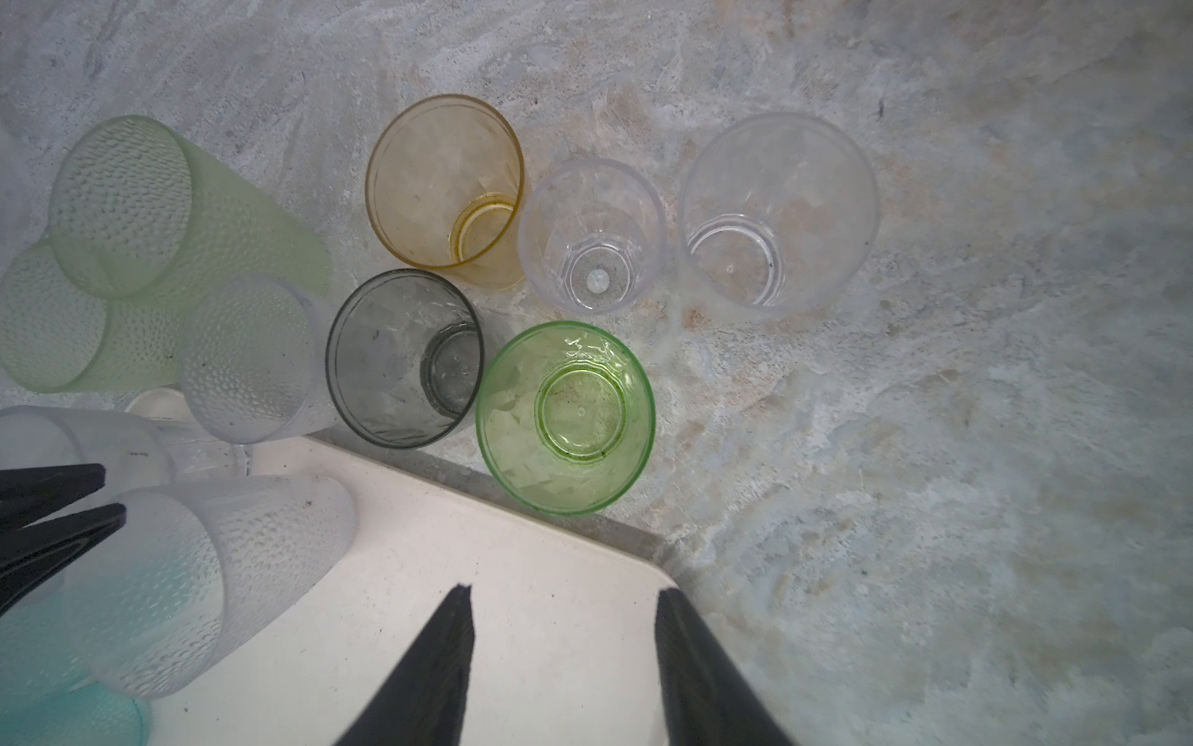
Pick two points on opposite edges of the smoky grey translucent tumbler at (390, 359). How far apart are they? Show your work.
Actual span ≈ 8.7 cm
Endpoints: (325, 359), (483, 359)
Span in pixels = 483 - 325 = 158 px
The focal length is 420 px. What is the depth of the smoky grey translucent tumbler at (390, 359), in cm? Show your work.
Depth = focal length · actual span / span in pixels = 420 · 8.7 / 158 = 23.1 cm
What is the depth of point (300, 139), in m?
0.29
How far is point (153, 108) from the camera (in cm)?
30.7
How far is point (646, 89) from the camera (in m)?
0.25
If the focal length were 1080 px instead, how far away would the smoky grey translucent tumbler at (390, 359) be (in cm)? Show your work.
Depth = focal length · actual span / span in pixels = 1080 · 8.7 / 158 = 59.5 cm
